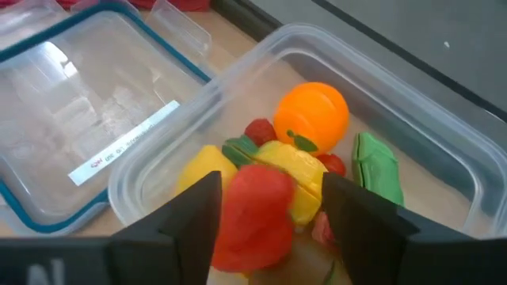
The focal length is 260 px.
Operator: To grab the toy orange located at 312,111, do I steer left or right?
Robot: right
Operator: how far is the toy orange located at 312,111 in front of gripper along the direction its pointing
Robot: 3 inches
